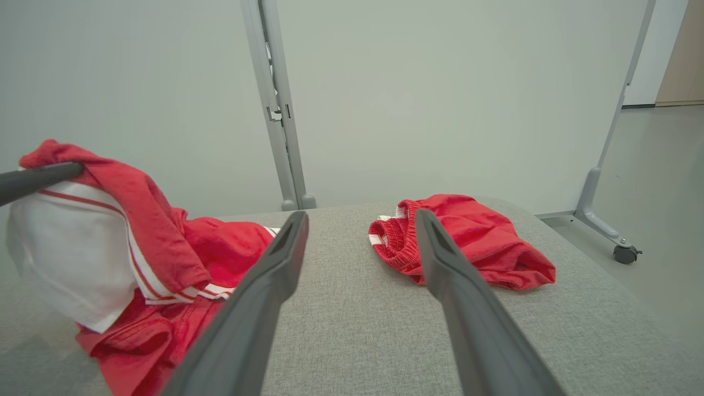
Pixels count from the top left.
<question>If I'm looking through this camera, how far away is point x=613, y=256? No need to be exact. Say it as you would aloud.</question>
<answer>thirty-two inches</answer>
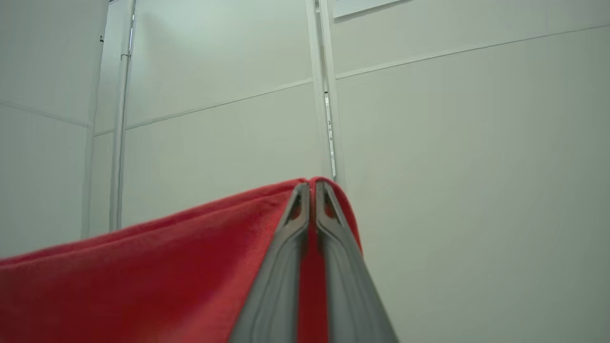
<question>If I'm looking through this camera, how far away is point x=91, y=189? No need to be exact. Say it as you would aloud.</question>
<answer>twenty-six inches</answer>
